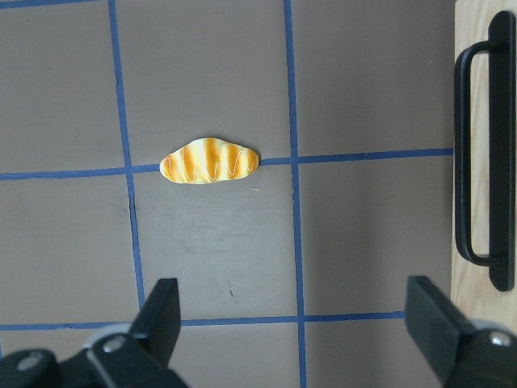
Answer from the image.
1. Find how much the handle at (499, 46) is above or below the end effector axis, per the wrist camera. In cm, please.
up: 12.4
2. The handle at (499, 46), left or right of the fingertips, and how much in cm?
right: 17.4
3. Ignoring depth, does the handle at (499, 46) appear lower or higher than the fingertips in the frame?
higher
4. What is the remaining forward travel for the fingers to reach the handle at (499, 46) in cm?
17.7
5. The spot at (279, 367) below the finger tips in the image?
yes
